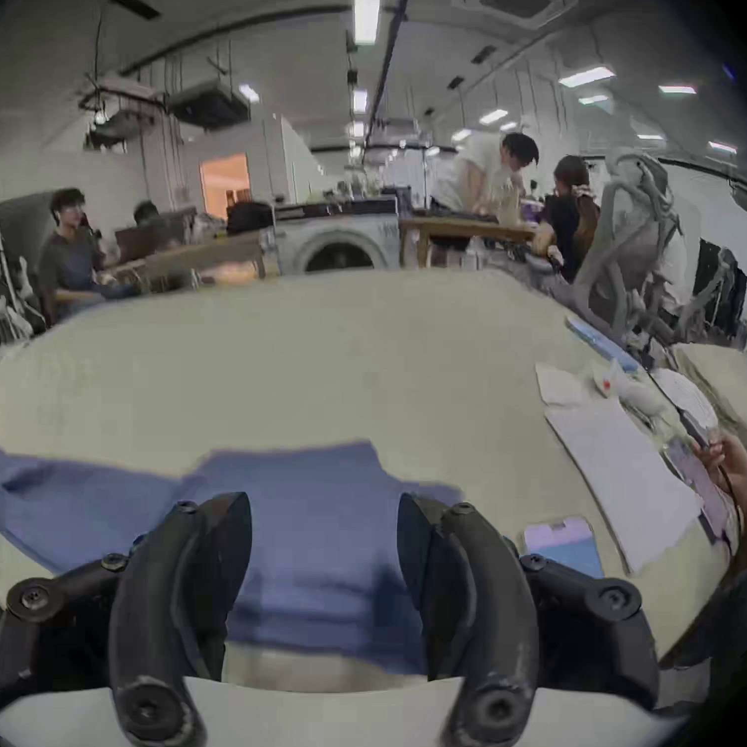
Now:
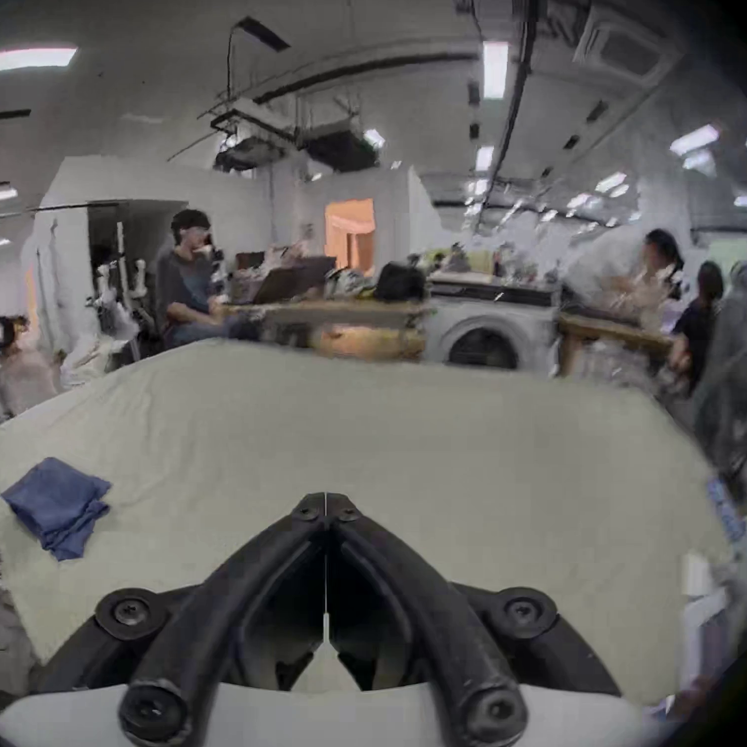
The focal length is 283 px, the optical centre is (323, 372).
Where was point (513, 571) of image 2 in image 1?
[299, 384]
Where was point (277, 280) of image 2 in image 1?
[138, 236]
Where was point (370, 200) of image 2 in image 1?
[243, 154]
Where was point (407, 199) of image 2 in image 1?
[282, 148]
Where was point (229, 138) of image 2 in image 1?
[97, 115]
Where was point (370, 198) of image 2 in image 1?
[243, 153]
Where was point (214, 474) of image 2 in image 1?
[80, 382]
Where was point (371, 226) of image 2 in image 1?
[246, 180]
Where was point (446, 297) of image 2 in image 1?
[293, 221]
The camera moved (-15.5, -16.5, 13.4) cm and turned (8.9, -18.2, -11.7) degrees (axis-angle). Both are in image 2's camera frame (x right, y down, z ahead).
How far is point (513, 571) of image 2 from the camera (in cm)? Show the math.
Match in image 1: (299, 384)
Lens distortion: too large to triangulate
Depth ≈ 24.1 cm
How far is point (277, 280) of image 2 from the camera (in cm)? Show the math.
Match in image 1: (138, 236)
Lens distortion: too large to triangulate
Depth ≈ 129.8 cm
